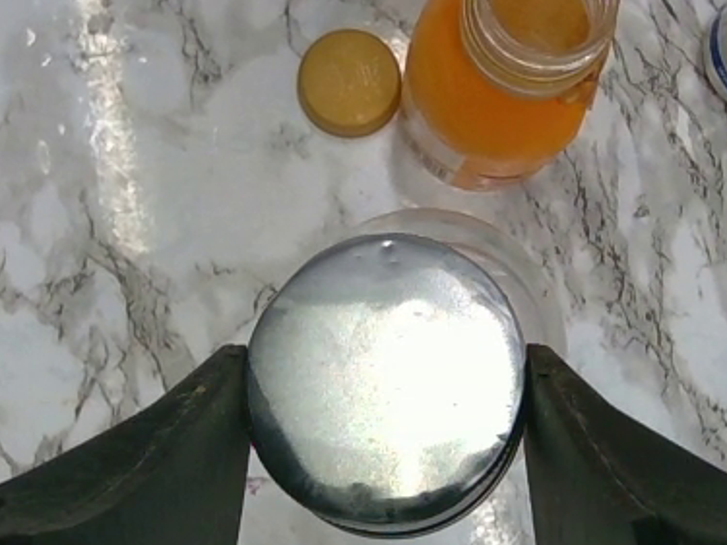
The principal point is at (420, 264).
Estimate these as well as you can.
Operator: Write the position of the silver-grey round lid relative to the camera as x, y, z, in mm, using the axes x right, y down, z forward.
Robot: -6, 16, 132
